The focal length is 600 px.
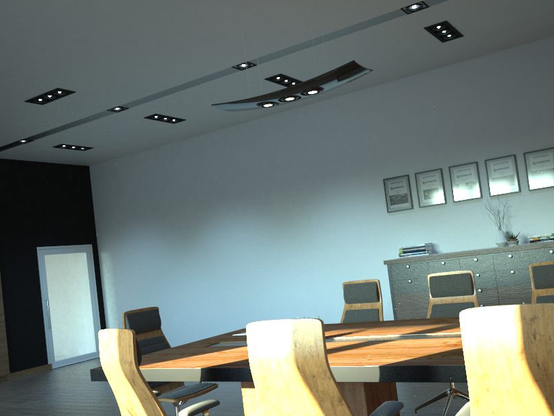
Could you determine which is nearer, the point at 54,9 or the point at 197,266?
the point at 54,9

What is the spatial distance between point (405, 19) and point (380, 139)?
99.2 inches

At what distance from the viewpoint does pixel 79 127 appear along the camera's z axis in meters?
9.04

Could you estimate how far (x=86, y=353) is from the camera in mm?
11306

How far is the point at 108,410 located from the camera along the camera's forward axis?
21.5 ft

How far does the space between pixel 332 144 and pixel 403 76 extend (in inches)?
56.6

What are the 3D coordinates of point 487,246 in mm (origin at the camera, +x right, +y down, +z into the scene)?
(2741, 501, 7782)

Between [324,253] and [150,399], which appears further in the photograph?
[324,253]

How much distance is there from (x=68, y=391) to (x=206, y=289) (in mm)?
2959

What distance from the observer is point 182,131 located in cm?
1006

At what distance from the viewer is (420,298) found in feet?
24.6

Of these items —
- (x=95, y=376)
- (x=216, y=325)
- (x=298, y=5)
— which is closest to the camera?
(x=95, y=376)

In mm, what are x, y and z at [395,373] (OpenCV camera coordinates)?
(585, 815, 2937)

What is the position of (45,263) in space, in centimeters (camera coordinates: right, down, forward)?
(-415, 100, 1089)

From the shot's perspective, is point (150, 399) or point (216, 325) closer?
point (150, 399)

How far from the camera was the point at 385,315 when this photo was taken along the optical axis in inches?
337

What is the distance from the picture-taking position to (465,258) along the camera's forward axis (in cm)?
721

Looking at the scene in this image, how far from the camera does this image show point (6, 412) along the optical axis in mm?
7178

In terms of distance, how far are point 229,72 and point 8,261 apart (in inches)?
218

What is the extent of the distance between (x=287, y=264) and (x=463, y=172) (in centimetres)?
308

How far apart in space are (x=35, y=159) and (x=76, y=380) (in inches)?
162

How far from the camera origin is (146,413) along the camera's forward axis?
10.6 ft

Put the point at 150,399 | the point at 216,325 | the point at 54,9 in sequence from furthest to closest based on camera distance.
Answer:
the point at 216,325
the point at 54,9
the point at 150,399
